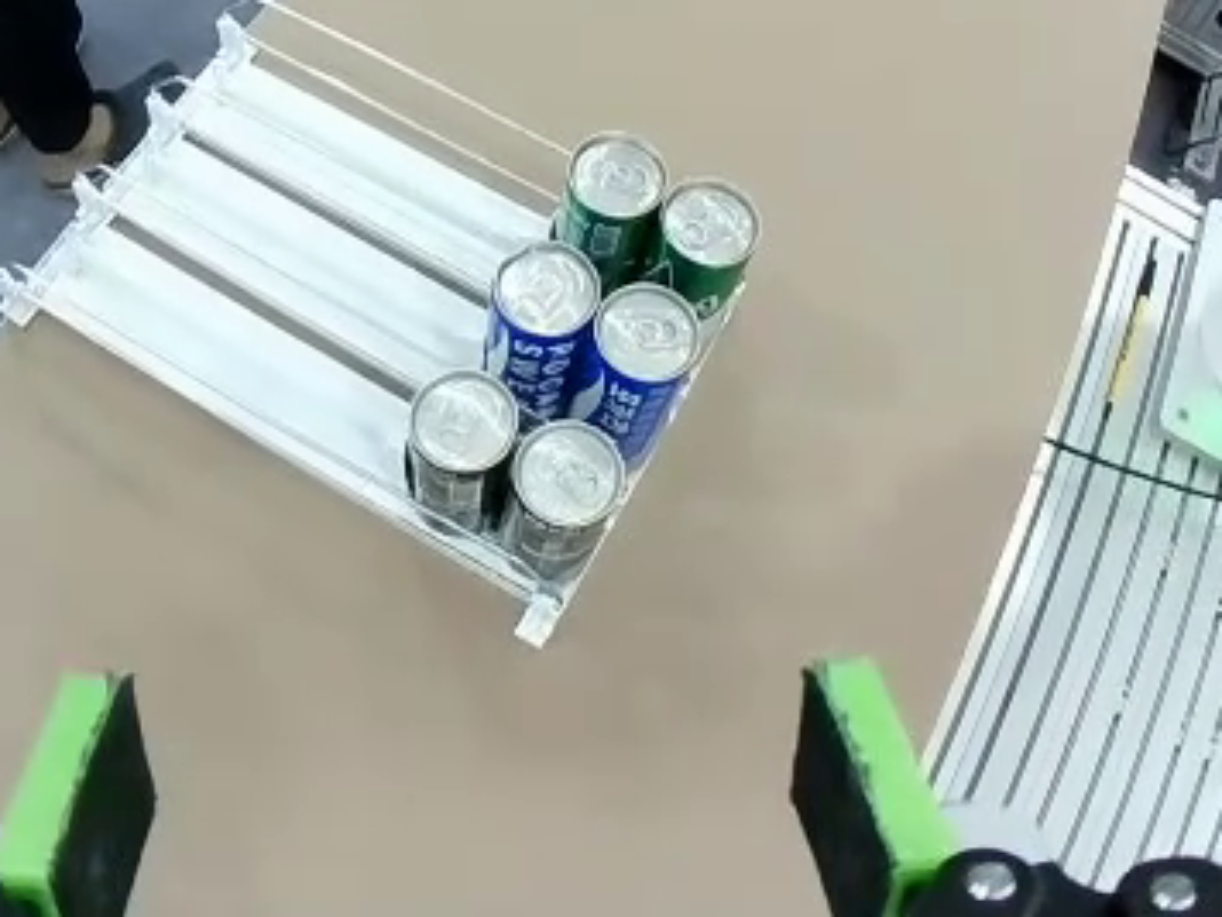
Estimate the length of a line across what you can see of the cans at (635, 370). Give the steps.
True span ≈ 4.6 cm
Endpoints: (591, 348), (677, 391)
Span in pixels = √((677 − 591)² + (391 − 348)²) = 96 px
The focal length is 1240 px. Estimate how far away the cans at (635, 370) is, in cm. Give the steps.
Depth = focal length × true span / span in pixels = 1240 × 4.6 / 96 = 59.4 cm
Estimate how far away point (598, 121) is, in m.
0.806
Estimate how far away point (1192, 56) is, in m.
1.882
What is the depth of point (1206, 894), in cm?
8.6
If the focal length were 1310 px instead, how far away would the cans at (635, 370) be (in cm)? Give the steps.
Depth = focal length × true span / span in pixels = 1310 × 4.6 / 96 = 62.8 cm
